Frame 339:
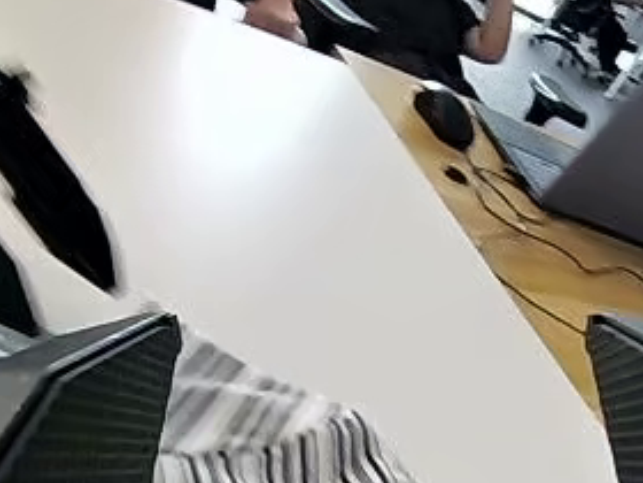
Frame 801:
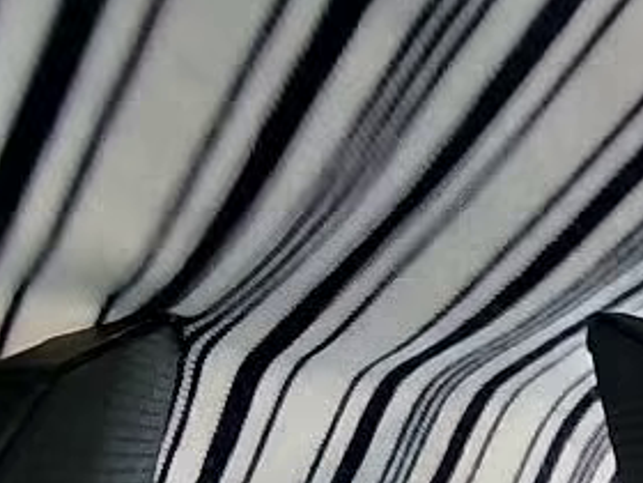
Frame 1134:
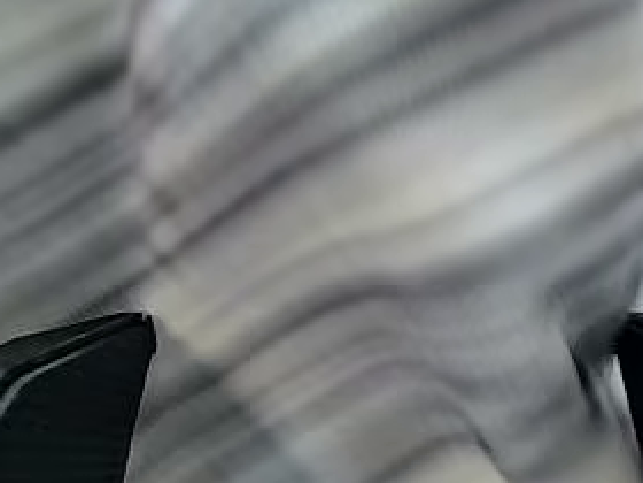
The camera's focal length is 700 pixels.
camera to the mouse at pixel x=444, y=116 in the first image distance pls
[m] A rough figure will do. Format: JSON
{"estimate_m": 0.80}
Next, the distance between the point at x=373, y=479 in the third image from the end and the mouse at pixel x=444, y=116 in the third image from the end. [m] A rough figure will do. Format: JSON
{"estimate_m": 0.56}
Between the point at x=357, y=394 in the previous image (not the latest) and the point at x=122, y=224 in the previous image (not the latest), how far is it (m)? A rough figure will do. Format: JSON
{"estimate_m": 0.04}
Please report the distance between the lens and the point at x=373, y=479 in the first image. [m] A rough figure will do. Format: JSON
{"estimate_m": 0.31}
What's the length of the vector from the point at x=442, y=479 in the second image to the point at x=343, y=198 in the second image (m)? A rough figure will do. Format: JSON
{"estimate_m": 0.06}
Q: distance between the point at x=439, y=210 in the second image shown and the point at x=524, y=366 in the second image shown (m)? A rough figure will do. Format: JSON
{"estimate_m": 0.04}
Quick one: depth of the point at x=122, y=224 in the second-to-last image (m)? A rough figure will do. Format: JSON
{"estimate_m": 0.09}
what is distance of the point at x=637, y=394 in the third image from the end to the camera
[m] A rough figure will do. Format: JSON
{"estimate_m": 0.08}
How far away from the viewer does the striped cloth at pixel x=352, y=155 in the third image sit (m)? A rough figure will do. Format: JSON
{"estimate_m": 0.08}
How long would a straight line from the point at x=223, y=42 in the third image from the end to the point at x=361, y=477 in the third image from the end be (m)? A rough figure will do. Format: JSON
{"estimate_m": 0.51}
